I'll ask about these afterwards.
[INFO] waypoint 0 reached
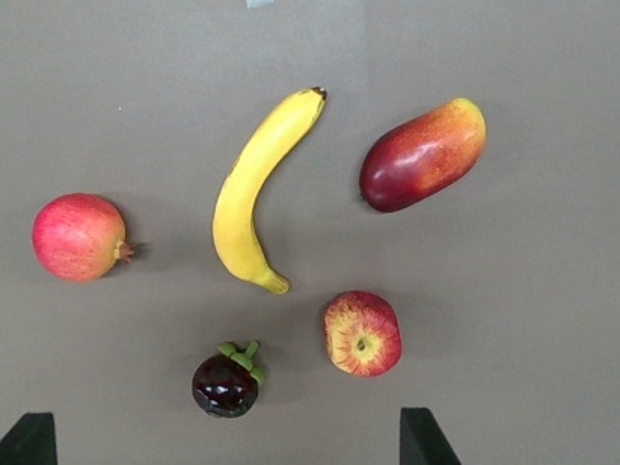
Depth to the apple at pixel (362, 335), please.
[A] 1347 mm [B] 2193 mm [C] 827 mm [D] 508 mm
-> D
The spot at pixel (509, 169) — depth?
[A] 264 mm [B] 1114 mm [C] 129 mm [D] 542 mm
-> D
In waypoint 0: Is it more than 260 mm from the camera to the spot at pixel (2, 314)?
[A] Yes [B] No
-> A
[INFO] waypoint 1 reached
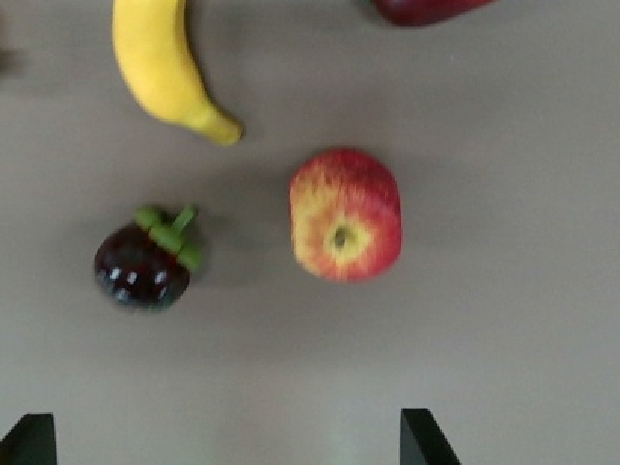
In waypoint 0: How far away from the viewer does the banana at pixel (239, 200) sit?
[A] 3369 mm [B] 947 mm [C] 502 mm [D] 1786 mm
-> C
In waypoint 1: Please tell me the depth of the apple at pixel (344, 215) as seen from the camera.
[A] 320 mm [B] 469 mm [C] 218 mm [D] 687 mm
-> A
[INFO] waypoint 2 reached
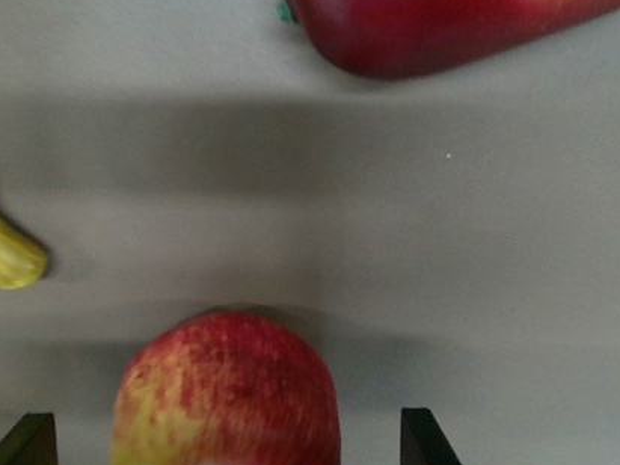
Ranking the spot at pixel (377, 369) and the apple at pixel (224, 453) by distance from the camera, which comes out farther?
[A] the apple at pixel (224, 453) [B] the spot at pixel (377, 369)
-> B
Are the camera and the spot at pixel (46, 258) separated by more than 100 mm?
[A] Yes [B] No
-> A
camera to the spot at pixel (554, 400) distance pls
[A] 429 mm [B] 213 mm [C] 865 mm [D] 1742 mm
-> B
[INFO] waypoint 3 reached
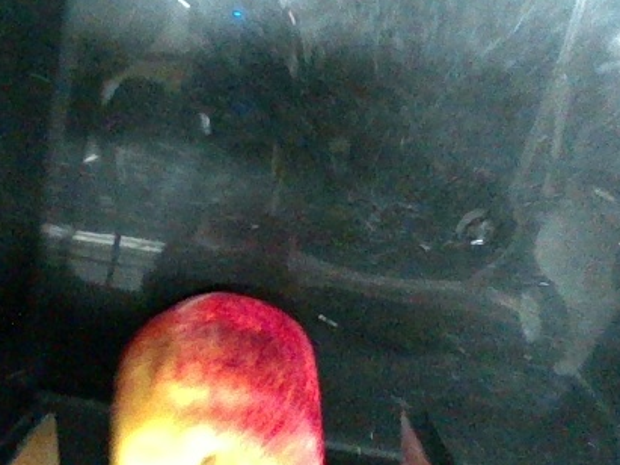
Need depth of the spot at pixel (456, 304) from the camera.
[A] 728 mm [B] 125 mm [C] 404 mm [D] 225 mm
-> D
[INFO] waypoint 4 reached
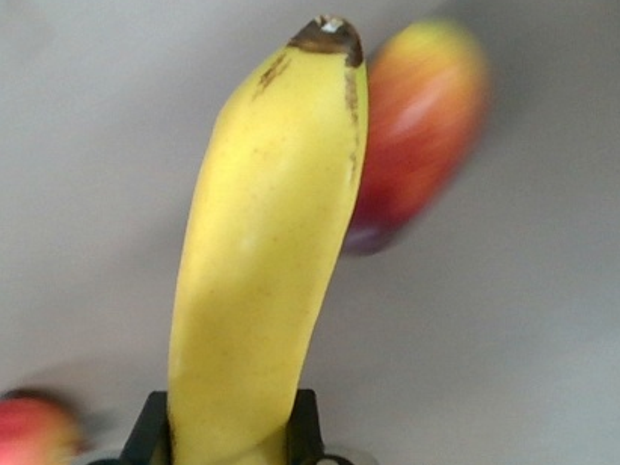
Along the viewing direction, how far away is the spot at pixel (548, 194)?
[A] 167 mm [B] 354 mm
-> B
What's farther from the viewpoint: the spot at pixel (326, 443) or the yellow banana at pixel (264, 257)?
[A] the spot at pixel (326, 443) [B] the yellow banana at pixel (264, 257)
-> A
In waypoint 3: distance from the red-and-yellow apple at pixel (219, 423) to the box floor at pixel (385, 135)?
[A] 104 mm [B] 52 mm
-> A
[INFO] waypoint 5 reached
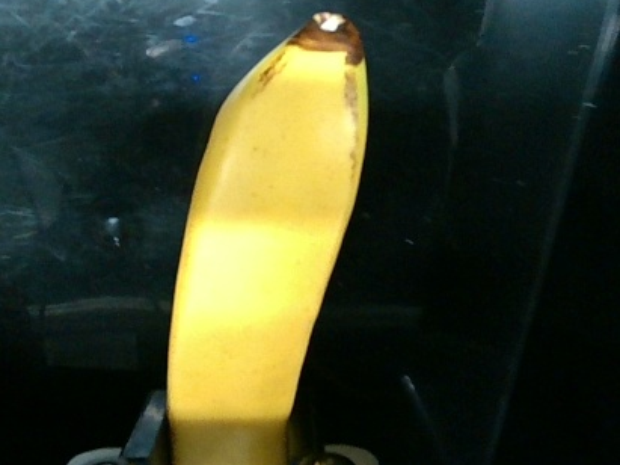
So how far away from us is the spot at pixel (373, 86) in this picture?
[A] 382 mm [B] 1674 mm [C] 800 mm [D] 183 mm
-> D
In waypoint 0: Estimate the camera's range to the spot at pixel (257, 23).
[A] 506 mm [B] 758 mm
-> A
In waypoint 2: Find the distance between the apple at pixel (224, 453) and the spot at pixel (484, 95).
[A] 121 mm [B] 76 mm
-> A
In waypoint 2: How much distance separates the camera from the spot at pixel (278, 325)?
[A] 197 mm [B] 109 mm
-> A
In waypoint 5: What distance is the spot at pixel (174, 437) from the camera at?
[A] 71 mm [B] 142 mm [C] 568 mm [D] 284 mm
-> B
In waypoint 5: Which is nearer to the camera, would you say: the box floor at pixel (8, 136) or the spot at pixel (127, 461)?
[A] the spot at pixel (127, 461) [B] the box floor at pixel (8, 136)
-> A
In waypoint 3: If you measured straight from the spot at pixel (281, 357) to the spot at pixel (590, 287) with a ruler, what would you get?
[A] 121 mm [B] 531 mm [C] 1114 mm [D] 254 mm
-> A
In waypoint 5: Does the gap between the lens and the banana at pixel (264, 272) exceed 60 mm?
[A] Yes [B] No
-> A
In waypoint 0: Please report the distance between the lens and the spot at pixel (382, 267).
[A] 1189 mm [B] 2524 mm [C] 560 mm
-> C
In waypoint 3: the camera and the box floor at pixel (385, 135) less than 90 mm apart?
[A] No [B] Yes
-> A
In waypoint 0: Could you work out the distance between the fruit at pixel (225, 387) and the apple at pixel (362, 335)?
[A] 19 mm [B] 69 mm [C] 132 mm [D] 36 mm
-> C
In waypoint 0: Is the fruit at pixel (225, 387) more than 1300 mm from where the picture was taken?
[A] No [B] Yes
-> A
